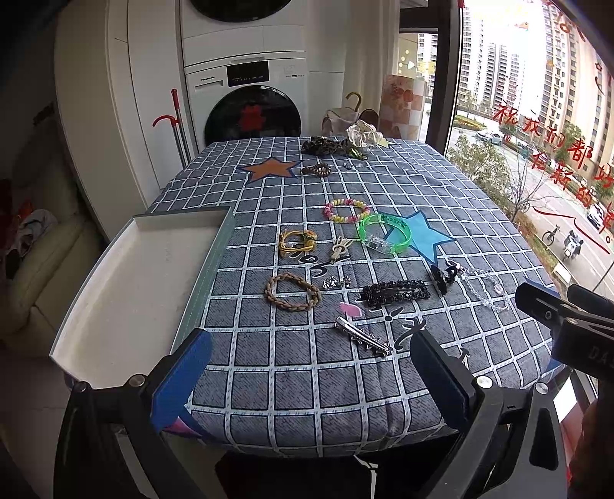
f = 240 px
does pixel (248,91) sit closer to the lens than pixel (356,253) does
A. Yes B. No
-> B
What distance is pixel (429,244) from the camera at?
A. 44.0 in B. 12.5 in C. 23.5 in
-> B
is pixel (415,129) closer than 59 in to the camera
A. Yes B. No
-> A
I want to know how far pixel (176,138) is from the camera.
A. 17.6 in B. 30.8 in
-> B
